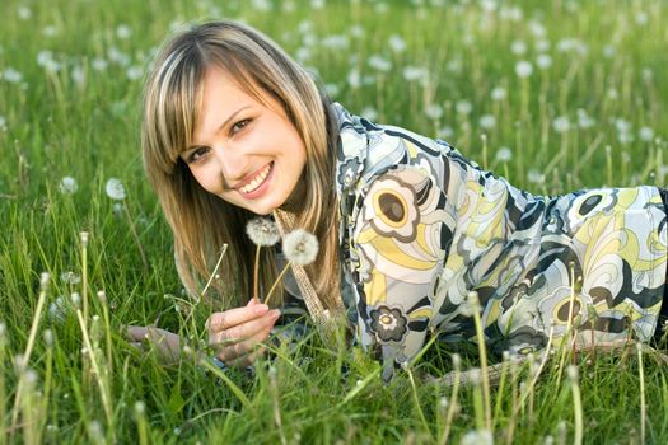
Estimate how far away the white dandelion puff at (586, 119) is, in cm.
392.0
